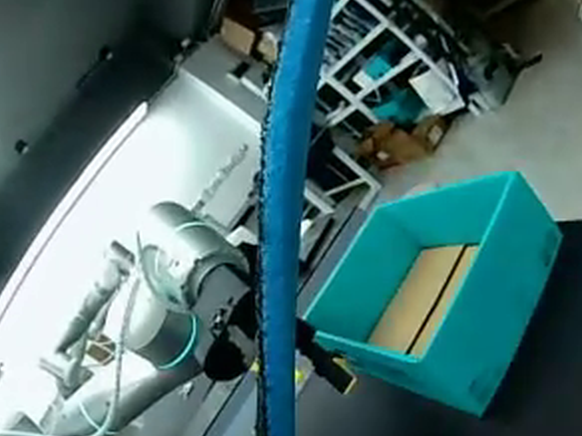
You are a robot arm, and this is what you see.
**Using depth, how far is the spot at 132,212 from the spot at 214,44?
[a] 24.5 feet [b] 13.9 feet [c] 7.9 feet**
[c] 7.9 feet

**Using depth, how far is the spot at 36,291 from the spot at 439,273?
[a] 15.4 feet [b] 8.1 feet**
[a] 15.4 feet

**Using depth, how far is the spot at 22,281 from the spot at 417,18?
[a] 33.8 feet [b] 7.1 feet [c] 15.5 feet**
[c] 15.5 feet

**Estimate how far from the lens the spot at 214,44 is.
[a] 8.7 feet [b] 32.7 feet [c] 4.5 feet [d] 16.8 feet**
[d] 16.8 feet

**farther from camera: the spot at 22,281 or the spot at 439,273?
[a] the spot at 22,281 [b] the spot at 439,273**
[a] the spot at 22,281

**depth of the spot at 132,212
[a] 8.4 feet [b] 47.6 feet [c] 26.7 feet [d] 15.0 feet**
[d] 15.0 feet

**Looking at this photo, is the spot at 36,291 or the spot at 154,52 farther from where the picture was taken?
[a] the spot at 36,291 [b] the spot at 154,52**
[b] the spot at 154,52

**how far away is the spot at 417,18 from the camera in this shot
[a] 6.0 feet [b] 15.5 feet [c] 24.8 feet [d] 9.6 feet**
[d] 9.6 feet

